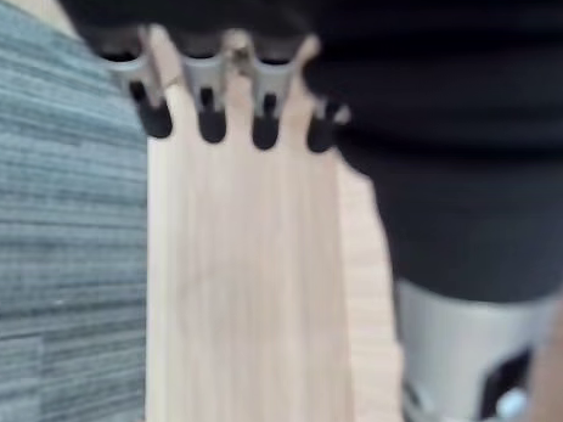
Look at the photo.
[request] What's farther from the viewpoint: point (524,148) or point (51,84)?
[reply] point (51,84)
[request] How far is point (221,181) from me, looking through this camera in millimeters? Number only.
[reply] 503
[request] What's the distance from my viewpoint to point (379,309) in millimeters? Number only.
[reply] 621
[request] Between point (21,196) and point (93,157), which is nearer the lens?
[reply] point (21,196)
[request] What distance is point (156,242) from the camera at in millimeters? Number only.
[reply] 468
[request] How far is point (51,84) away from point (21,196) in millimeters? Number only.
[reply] 138
